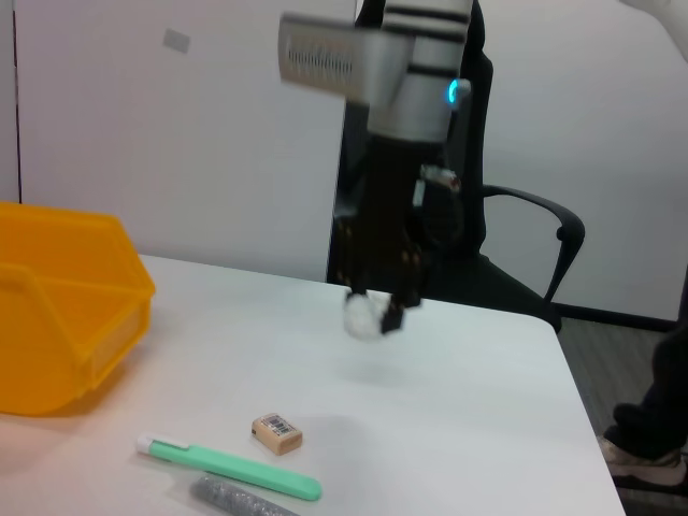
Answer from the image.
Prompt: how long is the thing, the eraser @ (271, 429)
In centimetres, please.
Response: 3.4

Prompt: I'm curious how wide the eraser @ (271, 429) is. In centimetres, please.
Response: 2.2

